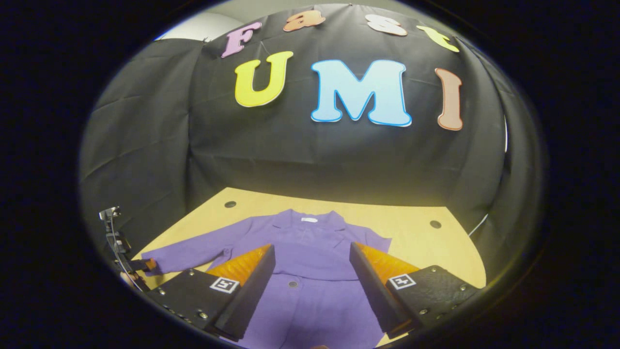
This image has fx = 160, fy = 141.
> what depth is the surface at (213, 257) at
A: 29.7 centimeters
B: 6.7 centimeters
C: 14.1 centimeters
A
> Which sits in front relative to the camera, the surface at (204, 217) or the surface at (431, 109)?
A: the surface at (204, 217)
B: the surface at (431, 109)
B
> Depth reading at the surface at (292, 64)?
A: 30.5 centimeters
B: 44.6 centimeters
B
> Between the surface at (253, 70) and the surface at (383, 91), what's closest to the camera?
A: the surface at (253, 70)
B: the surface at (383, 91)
B
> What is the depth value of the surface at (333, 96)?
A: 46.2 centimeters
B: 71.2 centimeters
A
